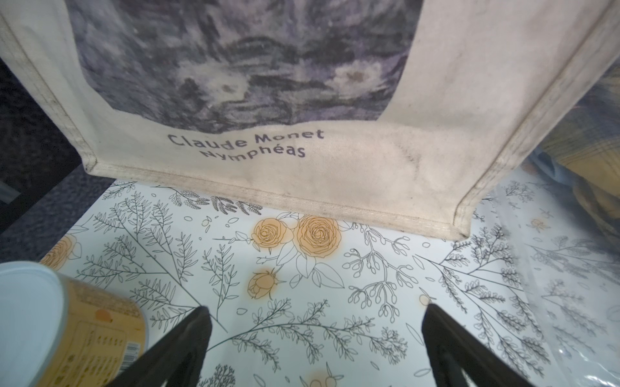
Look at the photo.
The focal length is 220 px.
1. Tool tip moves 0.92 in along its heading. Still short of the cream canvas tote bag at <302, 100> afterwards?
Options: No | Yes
Yes
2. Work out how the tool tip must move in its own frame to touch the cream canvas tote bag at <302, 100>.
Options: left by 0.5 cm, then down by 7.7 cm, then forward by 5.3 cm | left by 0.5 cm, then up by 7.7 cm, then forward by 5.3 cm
left by 0.5 cm, then up by 7.7 cm, then forward by 5.3 cm
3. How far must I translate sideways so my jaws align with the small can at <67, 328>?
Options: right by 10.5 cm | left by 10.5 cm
left by 10.5 cm
